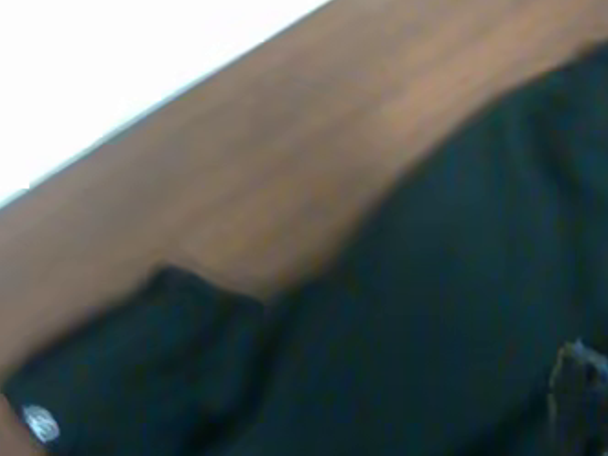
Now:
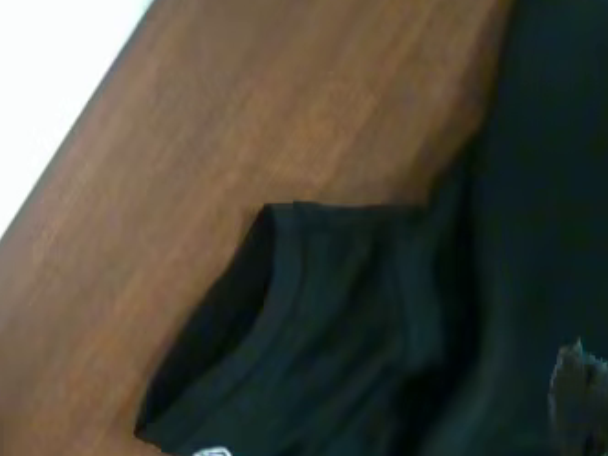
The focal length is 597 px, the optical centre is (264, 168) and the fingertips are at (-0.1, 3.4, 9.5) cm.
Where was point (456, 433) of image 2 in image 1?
out of view
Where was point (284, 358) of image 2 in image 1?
[126, 367]
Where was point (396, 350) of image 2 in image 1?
[205, 391]
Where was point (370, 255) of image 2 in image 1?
[216, 322]
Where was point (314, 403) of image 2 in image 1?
[131, 410]
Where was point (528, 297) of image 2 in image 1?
[304, 393]
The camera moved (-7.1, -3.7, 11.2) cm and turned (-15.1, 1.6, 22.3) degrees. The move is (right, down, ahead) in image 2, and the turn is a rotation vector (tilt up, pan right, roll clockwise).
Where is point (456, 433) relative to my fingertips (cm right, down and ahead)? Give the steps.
Same point in image 1: out of view, so can't triangulate
Depth: about 26.0 cm
Right of the camera: about 8.4 cm
Down from the camera: about 11.7 cm
From the fingertips = (right, down, depth) - fingertips = (8.4, 11.7, 26.0) - (-0.1, 3.4, 9.5) = (8.5, 8.3, 16.5) cm
Between the fingers? no
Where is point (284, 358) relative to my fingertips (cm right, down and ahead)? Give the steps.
Same point in image 1: (126, 367)
Lens distortion: small
Corrected for the turn = (126, 367) rotated by (15.1, -1.6, -22.3) degrees = (170, 245)
Parallax in x = 170 - 284 = -114 px
Pixels from centre = 170 - 264 = -94 px
Depth = (focal length * move right - pixels from centre * move ahead) / parallax = (597 * (-7.1) - (-94) * 11.2) / (-114) = (-4238.7 - (-1052.8)) / (-114) = -3185.9 / (-114) = 27.9 cm
Right of the camera = (x - centre x) * depth / focal length = (284 - 264) * 27.9 / 597 = 0.9 cm
Down from the camera = (y - centre y) * depth / focal length = (358 - 168) * 27.9 / 597 = 8.9 cm
From the fingertips = (right, down, depth) - fingertips = (0.9, 8.9, 27.9) - (-0.1, 3.4, 9.5) = (1.0, 5.5, 18.4) cm
Between the fingers? no
